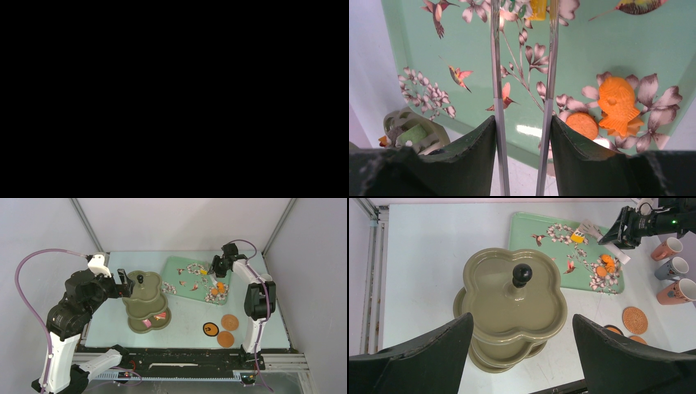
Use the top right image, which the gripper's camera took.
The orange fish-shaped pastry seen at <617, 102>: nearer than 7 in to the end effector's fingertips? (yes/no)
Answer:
Yes
